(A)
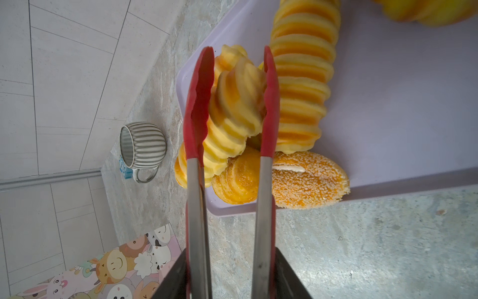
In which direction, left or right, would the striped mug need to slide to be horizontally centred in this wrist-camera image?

Right

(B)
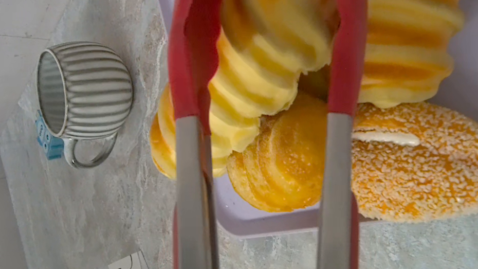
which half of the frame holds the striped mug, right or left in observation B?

Left

